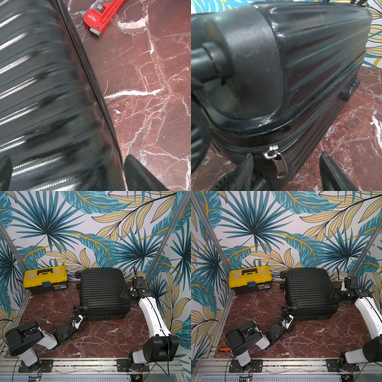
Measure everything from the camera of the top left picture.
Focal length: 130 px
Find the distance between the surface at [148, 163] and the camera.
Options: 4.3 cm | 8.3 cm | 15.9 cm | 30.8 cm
30.8 cm
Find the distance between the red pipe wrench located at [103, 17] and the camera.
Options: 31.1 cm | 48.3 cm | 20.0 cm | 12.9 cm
31.1 cm
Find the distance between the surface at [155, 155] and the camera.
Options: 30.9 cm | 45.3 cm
30.9 cm
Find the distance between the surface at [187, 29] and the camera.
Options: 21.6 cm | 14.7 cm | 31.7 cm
31.7 cm
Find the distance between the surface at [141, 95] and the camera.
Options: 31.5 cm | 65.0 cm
31.5 cm
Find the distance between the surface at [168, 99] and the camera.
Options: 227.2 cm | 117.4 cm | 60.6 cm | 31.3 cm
31.3 cm
